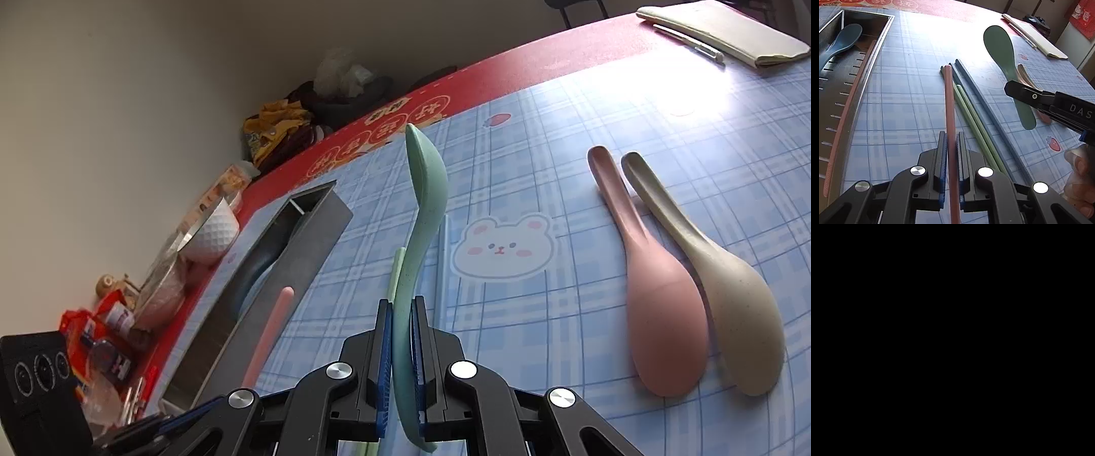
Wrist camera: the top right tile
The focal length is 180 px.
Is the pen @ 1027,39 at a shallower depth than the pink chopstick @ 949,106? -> No
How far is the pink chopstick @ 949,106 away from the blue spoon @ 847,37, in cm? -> 19.5cm
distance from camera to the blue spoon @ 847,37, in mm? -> 207mm
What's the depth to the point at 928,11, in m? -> 0.400m
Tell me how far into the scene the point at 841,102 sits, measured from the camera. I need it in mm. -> 162mm
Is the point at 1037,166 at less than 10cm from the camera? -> No
